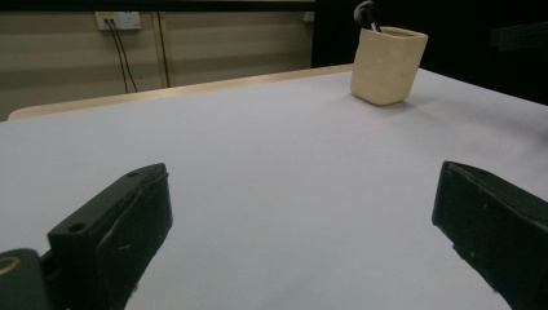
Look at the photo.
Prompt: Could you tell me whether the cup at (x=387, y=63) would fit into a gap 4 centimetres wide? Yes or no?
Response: no

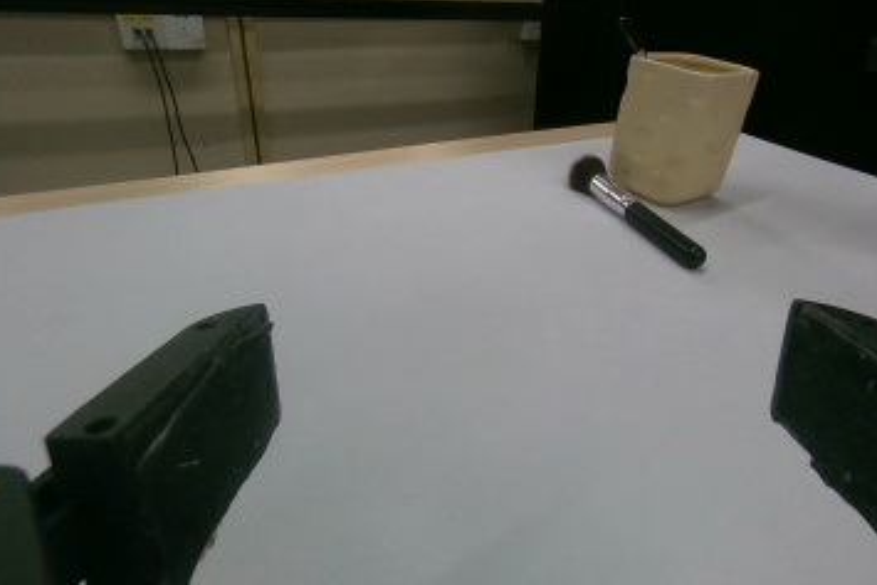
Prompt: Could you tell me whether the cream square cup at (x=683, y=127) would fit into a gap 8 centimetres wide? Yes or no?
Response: no

